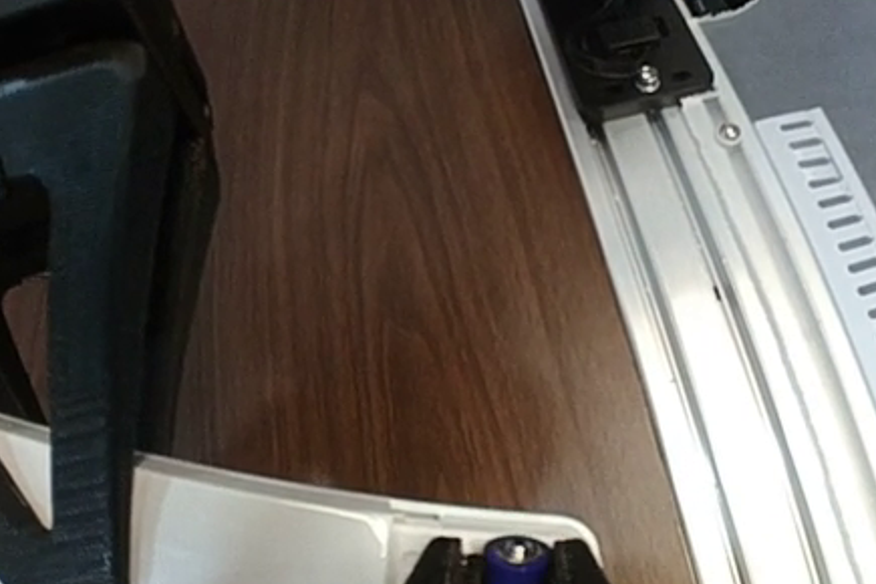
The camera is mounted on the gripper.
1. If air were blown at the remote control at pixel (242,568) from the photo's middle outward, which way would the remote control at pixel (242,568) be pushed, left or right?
Left
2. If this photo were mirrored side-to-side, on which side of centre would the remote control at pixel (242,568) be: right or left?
Right
